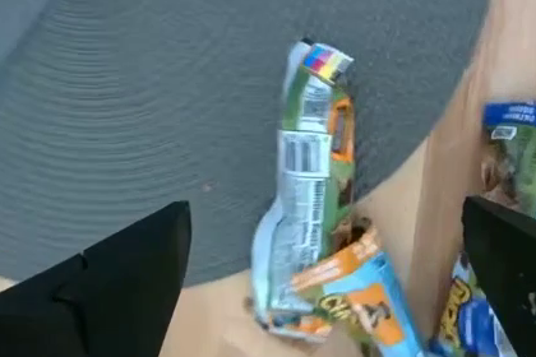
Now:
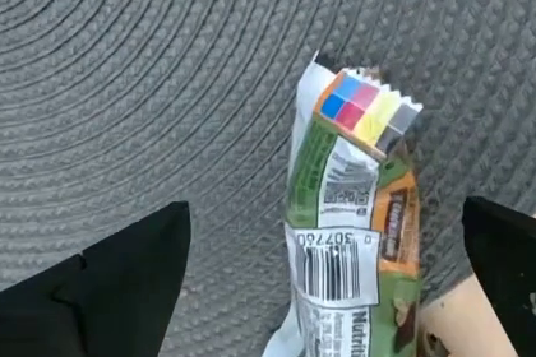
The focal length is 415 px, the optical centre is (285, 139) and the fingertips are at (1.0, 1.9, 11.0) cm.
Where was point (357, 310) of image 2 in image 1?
[317, 179]
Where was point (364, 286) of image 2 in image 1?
[321, 165]
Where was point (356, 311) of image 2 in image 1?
[316, 180]
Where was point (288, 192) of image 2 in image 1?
[280, 111]
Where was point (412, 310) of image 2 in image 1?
[349, 184]
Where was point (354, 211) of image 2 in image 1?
[317, 121]
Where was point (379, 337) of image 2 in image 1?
[330, 196]
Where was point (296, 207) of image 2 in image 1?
[286, 117]
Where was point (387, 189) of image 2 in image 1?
[335, 106]
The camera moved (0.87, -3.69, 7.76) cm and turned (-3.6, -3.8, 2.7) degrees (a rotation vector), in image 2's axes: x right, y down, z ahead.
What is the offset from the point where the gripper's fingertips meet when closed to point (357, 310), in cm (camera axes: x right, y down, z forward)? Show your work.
Match in image 1: (317, 179)
Lens distortion: small
Without the rotation = (317, 179) rotated by (3.6, 3.8, -2.7) degrees = (346, 151)
Disparity in y = 151 - 310 = -159 px
Pixels from centre = 151 - 139 = 12 px
Depth = (focal length * move down - pixels from centre * move ahead) / disparity = (415 * (-3.69) - 12 * 7.76) / (-159) = (-1531.35 - 93.12) / (-159) = -1624.47 / (-159) = 10.2 cm
Right of the camera = (x - centre x) * depth / focal length = (357 - 285) * 10.2 / 415 = 1.8 cm
Down from the camera = (y - centre y) * depth / focal length = (310 - 139) * 10.2 / 415 = 4.2 cm
From the fingertips = (right, down, depth) - fingertips = (1.8, 4.2, 10.2) - (1.0, 1.9, 11.0) = (0.8, 2.3, -0.8) cm
If I closed now, would that point be between the fingertips? no
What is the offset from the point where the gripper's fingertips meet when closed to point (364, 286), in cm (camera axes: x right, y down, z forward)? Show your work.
Match in image 1: (321, 165)
Lens distortion: small
Without the rotation = (321, 165) rotated by (3.6, 3.8, -2.7) degrees = (349, 137)
Disparity in y = 137 - 286 = -149 px
Pixels from centre = 137 - 139 = -2 px
Depth = (focal length * move down - pixels from centre * move ahead) / disparity = (415 * (-3.69) - (-2) * 7.76) / (-149) = (-1531.35 - (-15.52)) / (-149) = -1515.83 / (-149) = 10.2 cm
Right of the camera = (x - centre x) * depth / focal length = (364 - 285) * 10.2 / 415 = 1.9 cm
Down from the camera = (y - centre y) * depth / focal length = (286 - 139) * 10.2 / 415 = 3.6 cm
From the fingertips = (right, down, depth) - fingertips = (1.9, 3.6, 10.2) - (1.0, 1.9, 11.0) = (0.9, 1.7, -0.8) cm
If I closed now, would that point be between the fingertips? maybe
